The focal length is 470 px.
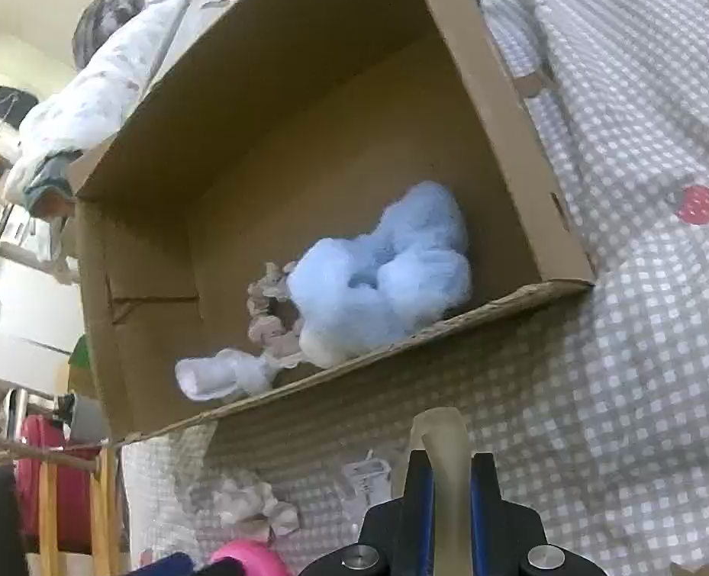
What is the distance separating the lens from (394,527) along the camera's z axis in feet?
0.280

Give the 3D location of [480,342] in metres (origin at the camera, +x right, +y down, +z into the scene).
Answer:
(0.053, 0.023, 0.193)

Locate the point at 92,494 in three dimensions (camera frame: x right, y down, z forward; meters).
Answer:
(-0.998, 0.690, 1.404)

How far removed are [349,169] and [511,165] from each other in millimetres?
164

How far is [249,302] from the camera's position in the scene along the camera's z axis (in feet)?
1.033

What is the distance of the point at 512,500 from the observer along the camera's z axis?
0.533 feet

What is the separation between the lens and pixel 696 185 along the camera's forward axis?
161mm

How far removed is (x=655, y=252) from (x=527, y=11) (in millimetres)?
205

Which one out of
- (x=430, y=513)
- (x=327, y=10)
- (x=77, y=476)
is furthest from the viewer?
(x=77, y=476)

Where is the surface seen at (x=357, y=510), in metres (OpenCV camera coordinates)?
(-0.002, 0.107, 0.211)

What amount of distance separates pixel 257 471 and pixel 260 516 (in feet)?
0.111

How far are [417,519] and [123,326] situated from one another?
0.935 ft

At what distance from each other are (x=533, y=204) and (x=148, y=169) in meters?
0.280

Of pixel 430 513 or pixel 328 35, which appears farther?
pixel 328 35

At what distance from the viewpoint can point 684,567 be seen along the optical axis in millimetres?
106

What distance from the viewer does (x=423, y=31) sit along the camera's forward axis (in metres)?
0.248

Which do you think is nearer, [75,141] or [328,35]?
[328,35]

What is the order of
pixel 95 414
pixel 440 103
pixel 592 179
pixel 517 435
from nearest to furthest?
pixel 517 435 < pixel 592 179 < pixel 440 103 < pixel 95 414

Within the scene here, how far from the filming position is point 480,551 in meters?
0.073

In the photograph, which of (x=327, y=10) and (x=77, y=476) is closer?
(x=327, y=10)

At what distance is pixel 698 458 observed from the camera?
4.61 inches

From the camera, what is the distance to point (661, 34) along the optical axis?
18.8cm
